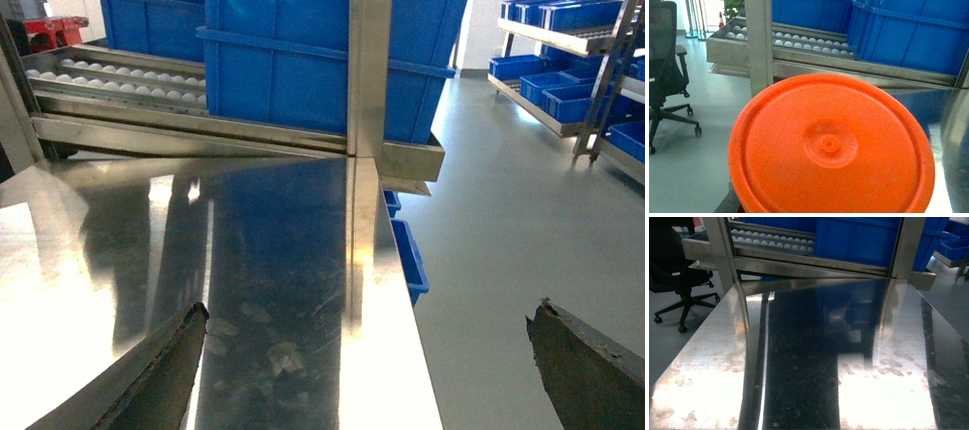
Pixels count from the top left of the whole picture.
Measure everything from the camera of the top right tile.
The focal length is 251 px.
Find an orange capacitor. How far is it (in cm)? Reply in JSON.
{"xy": [831, 169], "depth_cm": 6.1}
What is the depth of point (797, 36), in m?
1.082
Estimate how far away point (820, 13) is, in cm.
115.7
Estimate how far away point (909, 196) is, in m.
0.060
